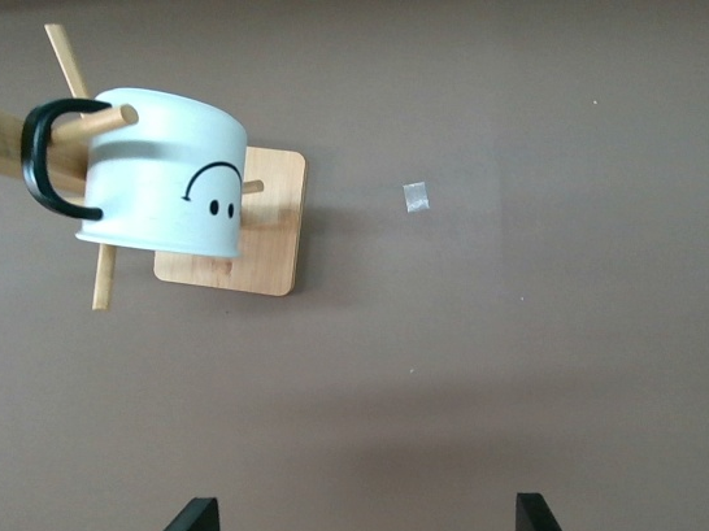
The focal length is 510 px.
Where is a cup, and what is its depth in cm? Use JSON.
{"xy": [162, 174], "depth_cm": 26.7}
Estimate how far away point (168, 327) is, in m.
0.58
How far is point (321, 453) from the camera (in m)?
0.58
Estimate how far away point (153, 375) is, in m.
0.59
